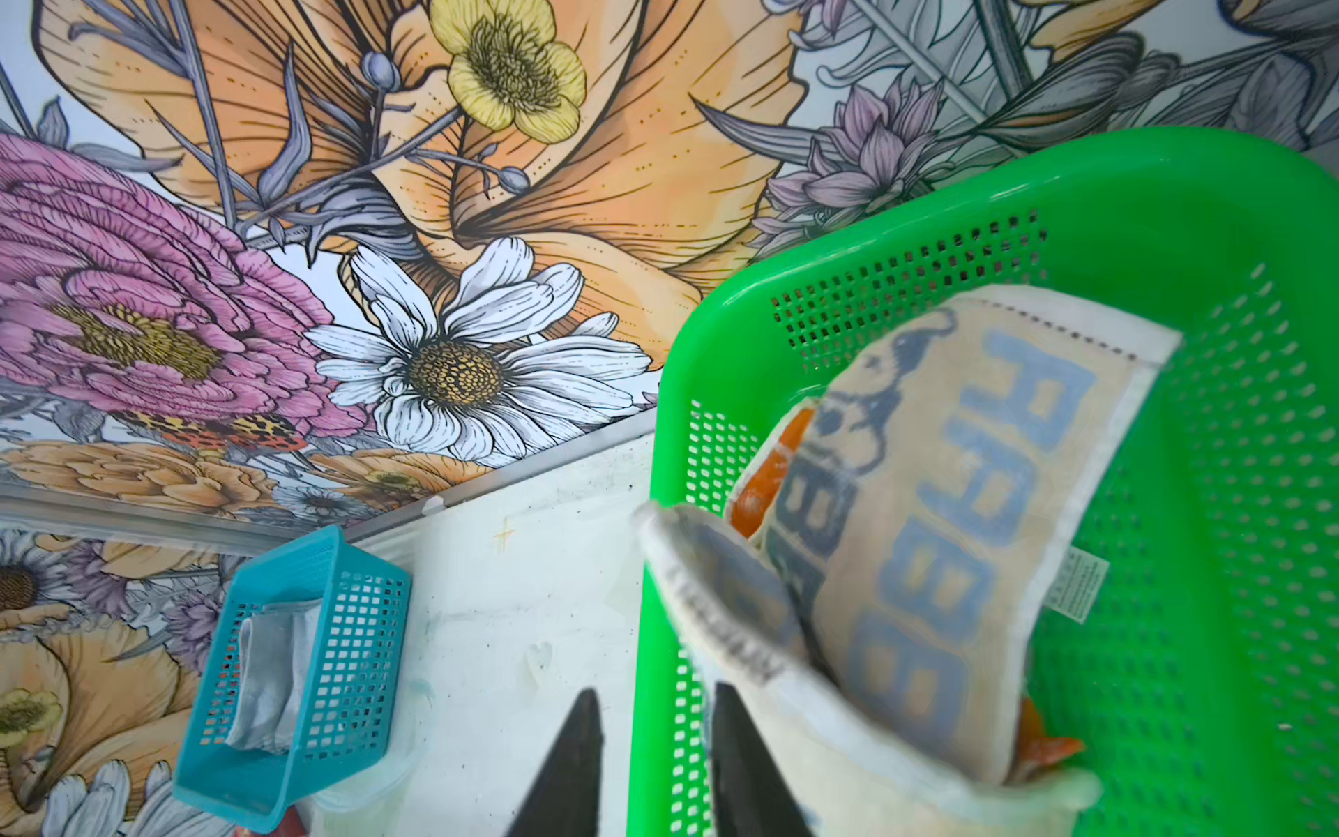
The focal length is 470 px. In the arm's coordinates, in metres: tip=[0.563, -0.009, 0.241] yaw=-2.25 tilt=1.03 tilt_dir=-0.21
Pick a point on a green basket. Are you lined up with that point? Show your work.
Green basket: pixel (1183, 224)
Spot straight below the gripper: (892, 677)
Gap right in the picture ~ 0.150 m
Gap up in the picture ~ 0.155 m
Picture right, in the arm's axes = (cos(yaw), sin(yaw)) = (cos(-2.25), sin(-2.25)) = (-0.628, -0.778)
Picture up, in the arm's axes = (-sin(yaw), cos(yaw)) = (0.778, -0.628)
Move = gap right * picture right + gap up * picture up = 0.150 * (-0.628, -0.778) + 0.155 * (0.778, -0.628) = (0.026, -0.214) m
Target = tip + move = (0.563, -0.009) + (0.026, -0.214) = (0.589, -0.223) m
Distance to move = sqrt(0.026**2 + (-0.214)**2) = 0.216 m
Lined up (within 0.02 m)? 0.216 >= 0.02, so no
